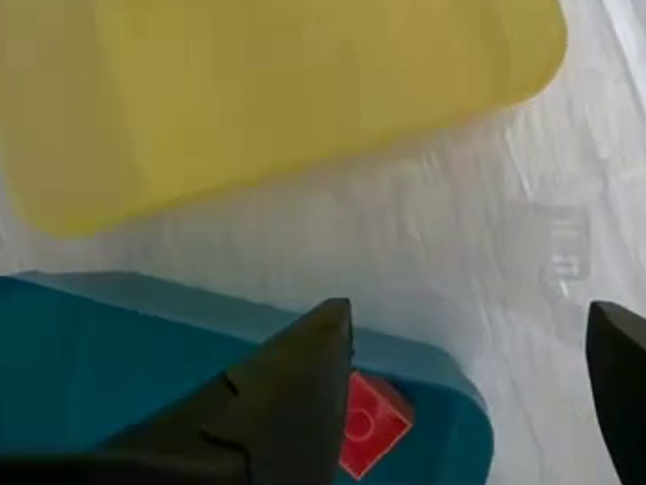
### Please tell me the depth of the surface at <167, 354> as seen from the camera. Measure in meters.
Roughly 0.283 meters from the viewpoint.

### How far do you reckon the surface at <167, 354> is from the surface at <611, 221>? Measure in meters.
Somewhere around 0.202 meters.

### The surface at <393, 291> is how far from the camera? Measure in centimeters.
Maybe 26.0 centimeters.

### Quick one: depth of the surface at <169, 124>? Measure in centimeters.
27.5 centimeters or so.

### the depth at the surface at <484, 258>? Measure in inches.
The surface at <484, 258> sits about 9.8 inches away.

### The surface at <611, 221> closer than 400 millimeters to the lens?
Yes

